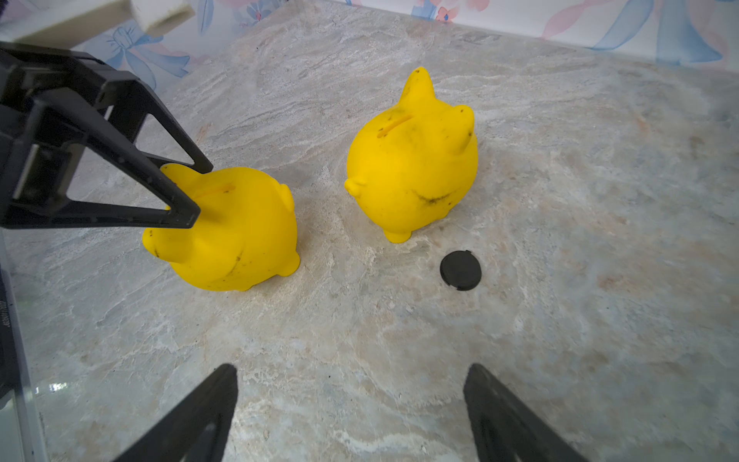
1. distance from camera to the small black round plug in inches? Leave out the unit.
9.4
2. Tell me if the small black round plug is wider than 2 inches. (yes/no)
no
